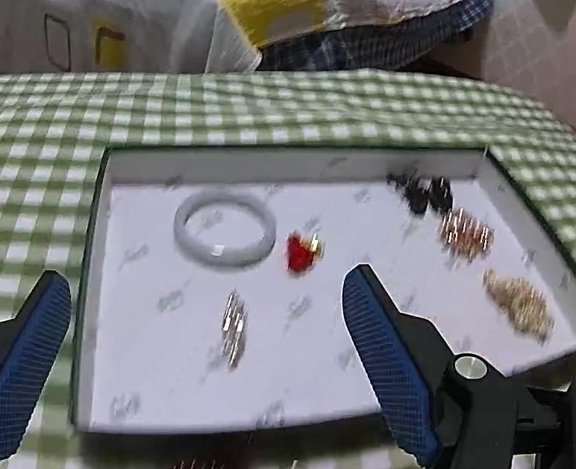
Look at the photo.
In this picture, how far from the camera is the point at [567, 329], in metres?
0.294
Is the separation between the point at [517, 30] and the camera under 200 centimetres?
yes
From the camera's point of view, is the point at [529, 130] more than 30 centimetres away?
yes
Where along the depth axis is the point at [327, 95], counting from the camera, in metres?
0.514
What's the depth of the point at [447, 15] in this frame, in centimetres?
121.2
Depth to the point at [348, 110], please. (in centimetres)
49.7
